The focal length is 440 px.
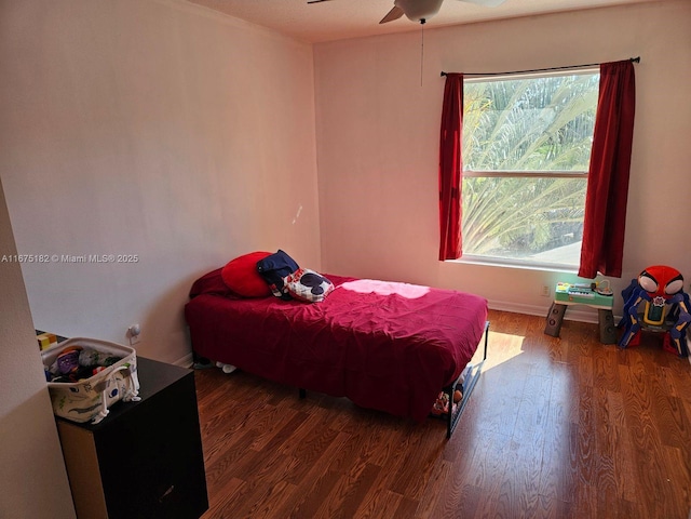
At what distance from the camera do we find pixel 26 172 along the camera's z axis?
2.14 meters

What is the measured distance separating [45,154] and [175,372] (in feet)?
4.68

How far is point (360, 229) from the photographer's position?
4.61m

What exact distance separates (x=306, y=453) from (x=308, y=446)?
0.06 metres

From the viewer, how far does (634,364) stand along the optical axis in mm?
3102

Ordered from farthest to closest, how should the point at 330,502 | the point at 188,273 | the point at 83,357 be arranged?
the point at 188,273 → the point at 330,502 → the point at 83,357

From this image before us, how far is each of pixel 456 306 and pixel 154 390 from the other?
1.98 m

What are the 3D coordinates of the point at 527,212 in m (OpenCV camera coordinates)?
(1.65, -0.43, 3.96)

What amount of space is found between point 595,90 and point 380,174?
194 centimetres

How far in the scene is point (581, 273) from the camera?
3654 mm

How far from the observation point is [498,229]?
4.13 m

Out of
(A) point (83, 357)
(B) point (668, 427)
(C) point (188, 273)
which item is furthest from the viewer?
(C) point (188, 273)

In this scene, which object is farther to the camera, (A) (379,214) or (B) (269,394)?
(A) (379,214)

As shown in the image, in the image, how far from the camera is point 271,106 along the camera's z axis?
3836 mm

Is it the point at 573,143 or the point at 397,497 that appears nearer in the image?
the point at 397,497

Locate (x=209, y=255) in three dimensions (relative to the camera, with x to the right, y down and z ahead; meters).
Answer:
(-1.03, -0.03, 3.33)

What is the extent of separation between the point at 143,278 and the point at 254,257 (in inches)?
31.2

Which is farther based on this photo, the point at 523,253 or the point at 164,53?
the point at 523,253

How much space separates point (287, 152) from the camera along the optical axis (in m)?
4.11

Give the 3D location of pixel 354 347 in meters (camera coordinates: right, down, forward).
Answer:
(0.05, 0.51, 2.51)

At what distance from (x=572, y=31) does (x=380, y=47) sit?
161cm

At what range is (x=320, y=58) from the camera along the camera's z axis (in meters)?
4.35

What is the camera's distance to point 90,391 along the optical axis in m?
1.34
